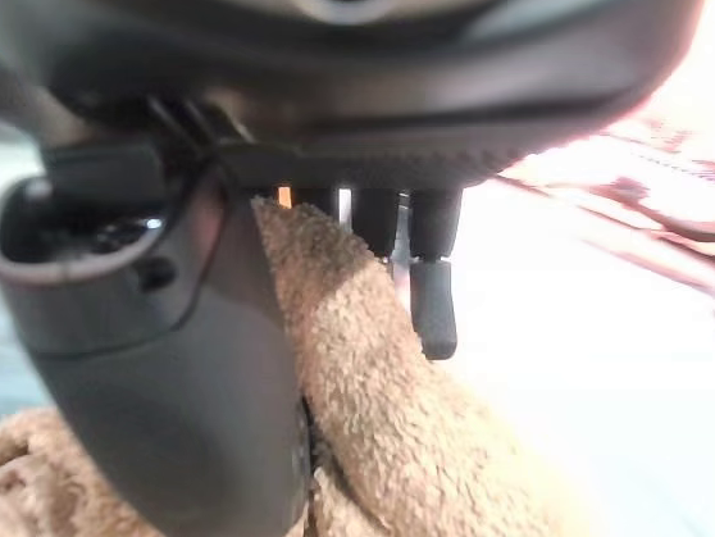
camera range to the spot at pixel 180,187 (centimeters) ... 5
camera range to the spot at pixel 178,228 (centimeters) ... 5
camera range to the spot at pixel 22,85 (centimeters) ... 5
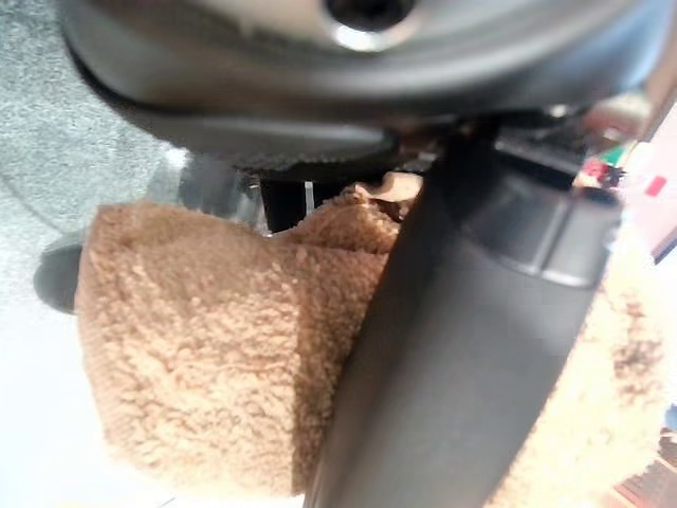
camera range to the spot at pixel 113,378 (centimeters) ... 7
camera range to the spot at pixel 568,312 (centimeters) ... 6
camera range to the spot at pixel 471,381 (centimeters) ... 7
